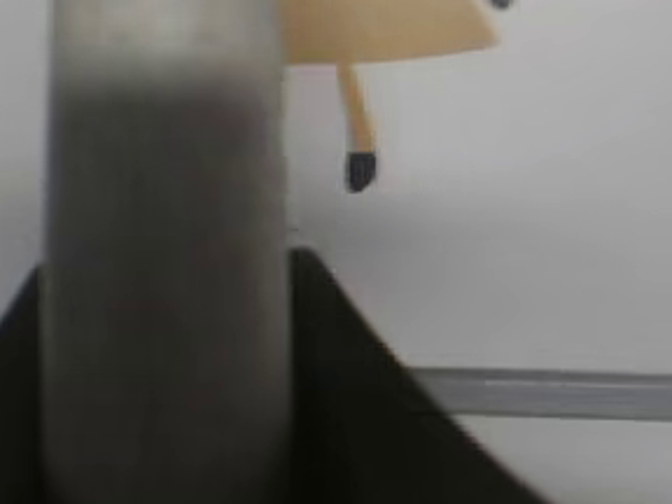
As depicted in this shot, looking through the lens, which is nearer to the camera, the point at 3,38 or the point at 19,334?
the point at 19,334

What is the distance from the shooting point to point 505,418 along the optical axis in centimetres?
21.3

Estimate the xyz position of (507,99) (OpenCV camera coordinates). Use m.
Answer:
(0.029, -0.026, 0.195)

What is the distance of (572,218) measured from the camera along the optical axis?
19.9 cm

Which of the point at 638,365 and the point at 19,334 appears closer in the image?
the point at 19,334

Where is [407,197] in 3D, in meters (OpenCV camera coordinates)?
(0.012, -0.009, 0.199)

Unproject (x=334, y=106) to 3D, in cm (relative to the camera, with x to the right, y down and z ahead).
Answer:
(0.0, -2.5, 19.6)

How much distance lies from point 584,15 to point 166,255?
133 mm

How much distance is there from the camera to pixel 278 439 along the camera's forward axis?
0.278 feet

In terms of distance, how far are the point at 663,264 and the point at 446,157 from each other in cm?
3.9

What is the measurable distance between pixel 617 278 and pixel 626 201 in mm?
13

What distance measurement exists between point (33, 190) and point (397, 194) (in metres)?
0.065

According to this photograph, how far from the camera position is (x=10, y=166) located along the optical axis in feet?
0.659

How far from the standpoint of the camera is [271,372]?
0.272ft

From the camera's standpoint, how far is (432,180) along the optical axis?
198 millimetres

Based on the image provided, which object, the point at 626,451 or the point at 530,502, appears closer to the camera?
the point at 530,502

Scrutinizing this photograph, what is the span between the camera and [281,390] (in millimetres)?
85

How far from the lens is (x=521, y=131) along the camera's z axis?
196 millimetres

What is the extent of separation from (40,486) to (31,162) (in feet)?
0.415

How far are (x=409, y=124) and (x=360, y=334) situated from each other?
0.099 m

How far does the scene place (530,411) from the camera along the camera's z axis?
0.209 meters
